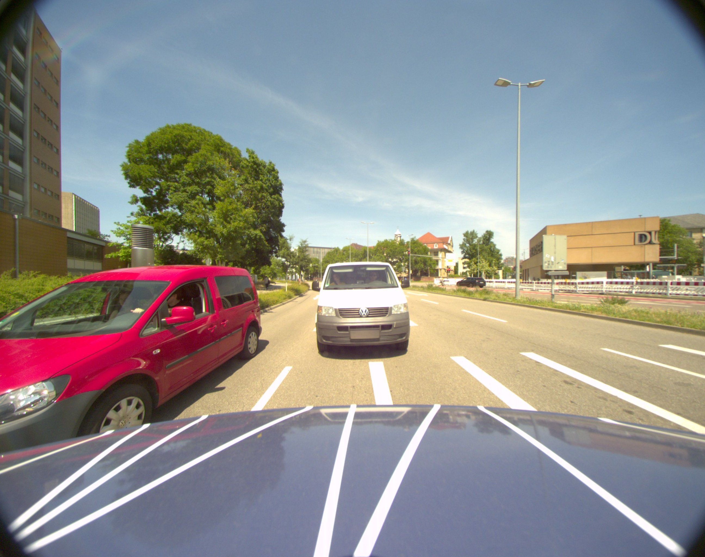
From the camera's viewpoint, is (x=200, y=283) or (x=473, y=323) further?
(x=473, y=323)

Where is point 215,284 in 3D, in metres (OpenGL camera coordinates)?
(-2.24, -0.05, -4.00)

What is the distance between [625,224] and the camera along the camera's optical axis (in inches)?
1045

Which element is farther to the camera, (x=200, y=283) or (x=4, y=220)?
(x=4, y=220)

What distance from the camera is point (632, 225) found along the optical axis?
86.3 feet

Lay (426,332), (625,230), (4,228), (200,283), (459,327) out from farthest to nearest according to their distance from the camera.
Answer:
(625,230) → (4,228) → (459,327) → (426,332) → (200,283)

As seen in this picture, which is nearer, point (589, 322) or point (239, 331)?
point (239, 331)

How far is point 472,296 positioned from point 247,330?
1557 cm

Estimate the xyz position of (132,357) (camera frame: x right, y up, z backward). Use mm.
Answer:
(-2120, -729, -2367)

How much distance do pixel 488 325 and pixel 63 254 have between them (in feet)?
89.2

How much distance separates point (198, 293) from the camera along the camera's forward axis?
3527 millimetres

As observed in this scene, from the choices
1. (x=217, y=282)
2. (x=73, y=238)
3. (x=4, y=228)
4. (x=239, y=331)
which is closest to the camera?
(x=217, y=282)

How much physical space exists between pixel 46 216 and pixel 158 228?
930 inches

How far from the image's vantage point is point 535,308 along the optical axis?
11.0 m

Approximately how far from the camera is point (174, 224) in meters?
26.6

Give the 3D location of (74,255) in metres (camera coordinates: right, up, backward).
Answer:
(-21.81, 2.00, -19.36)

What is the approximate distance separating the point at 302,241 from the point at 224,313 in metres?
30.1

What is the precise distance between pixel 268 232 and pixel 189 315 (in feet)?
107

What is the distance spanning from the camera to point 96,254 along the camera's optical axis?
22491 millimetres

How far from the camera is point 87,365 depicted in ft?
6.75

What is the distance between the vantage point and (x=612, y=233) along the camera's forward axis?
88.6ft

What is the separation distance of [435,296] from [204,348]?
19469 mm

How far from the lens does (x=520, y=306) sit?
1184 cm
